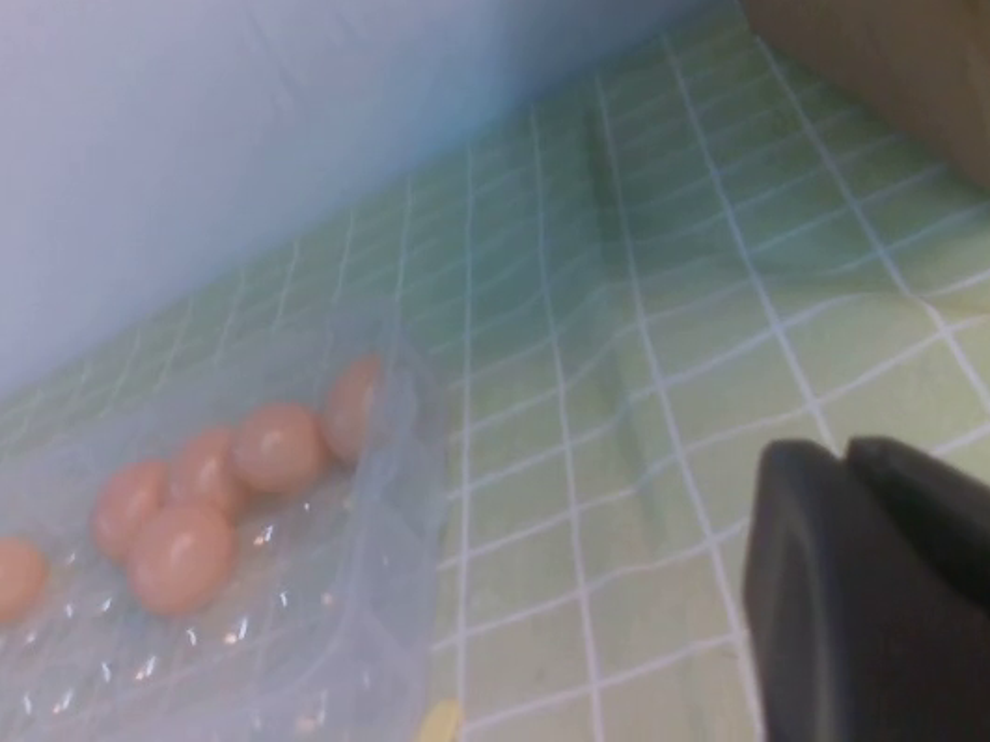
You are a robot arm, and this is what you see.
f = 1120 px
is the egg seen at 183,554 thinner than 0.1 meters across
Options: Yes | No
Yes
